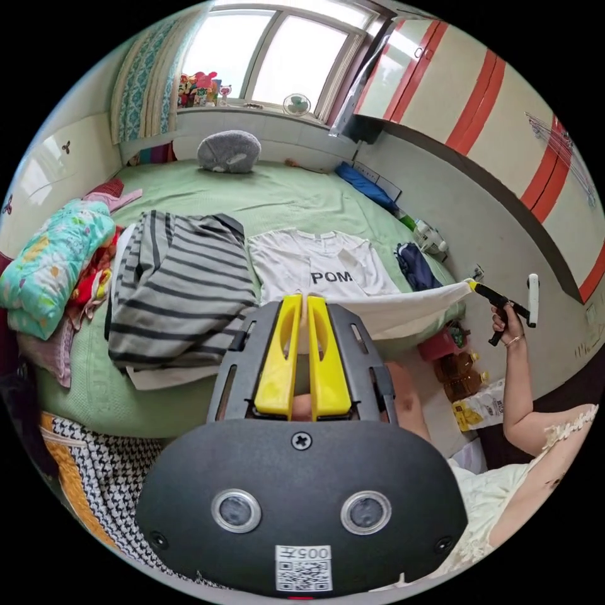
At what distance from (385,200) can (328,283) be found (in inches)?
52.65

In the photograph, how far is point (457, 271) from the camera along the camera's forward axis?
1092 mm

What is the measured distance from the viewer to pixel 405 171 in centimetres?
122.6

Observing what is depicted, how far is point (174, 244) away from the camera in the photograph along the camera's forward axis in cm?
31.0

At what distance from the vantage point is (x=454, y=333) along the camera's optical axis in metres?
1.034

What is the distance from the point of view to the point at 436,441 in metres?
0.877

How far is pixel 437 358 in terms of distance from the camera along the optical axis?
1.143 m

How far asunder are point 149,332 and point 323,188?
1.447 m

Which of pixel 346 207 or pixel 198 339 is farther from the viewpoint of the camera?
pixel 346 207

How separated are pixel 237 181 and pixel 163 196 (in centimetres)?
48.6

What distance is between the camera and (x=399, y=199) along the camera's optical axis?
1.380 m

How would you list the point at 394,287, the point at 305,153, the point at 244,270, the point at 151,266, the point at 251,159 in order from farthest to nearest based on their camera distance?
the point at 305,153
the point at 251,159
the point at 394,287
the point at 244,270
the point at 151,266

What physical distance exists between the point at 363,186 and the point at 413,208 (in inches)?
20.66

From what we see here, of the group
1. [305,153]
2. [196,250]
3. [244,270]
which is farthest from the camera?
[305,153]

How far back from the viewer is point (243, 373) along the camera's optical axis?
0.072 meters

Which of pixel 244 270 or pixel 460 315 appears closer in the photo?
pixel 244 270

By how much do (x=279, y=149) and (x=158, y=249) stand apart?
175.1 cm

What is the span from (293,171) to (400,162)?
1052 mm

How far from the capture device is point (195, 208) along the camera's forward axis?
2.164ft

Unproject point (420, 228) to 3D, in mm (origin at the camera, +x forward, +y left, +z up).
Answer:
(1010, -812, 551)

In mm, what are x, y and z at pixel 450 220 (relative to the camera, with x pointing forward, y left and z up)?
(1033, -1184, 703)

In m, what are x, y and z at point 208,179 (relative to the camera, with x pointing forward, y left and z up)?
(0.877, 0.626, 0.831)

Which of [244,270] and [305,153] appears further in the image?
[305,153]
